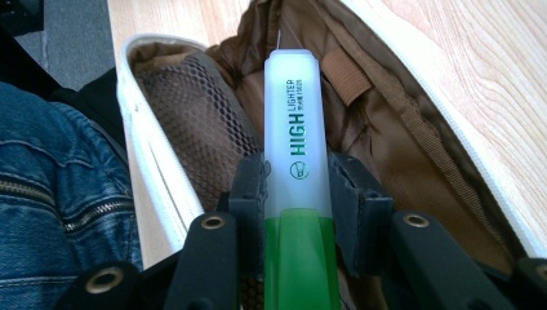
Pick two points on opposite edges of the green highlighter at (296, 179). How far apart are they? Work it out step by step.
Real span ≈ 1.9 cm
Edge pixels: (267, 179), (328, 179)
Apparent span = 328 - 267 = 61 px
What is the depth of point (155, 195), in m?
0.118
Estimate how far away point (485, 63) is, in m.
0.212
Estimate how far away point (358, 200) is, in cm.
7.0
